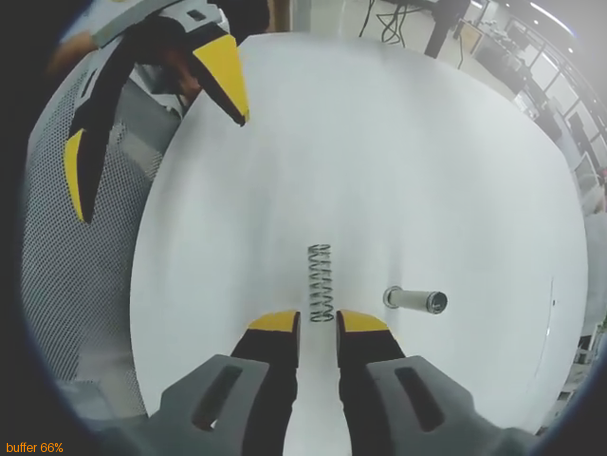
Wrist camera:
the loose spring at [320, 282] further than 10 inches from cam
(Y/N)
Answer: N
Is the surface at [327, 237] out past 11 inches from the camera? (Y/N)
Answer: N
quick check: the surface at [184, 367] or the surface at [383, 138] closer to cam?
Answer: the surface at [184, 367]
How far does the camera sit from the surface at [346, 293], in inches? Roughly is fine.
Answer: 5 inches
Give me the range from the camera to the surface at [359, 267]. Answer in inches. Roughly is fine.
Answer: 5 inches
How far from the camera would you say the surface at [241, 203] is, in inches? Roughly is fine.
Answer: 6 inches
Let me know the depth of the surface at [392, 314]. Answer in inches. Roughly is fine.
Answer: 5 inches
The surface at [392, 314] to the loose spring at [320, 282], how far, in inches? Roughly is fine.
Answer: 2 inches
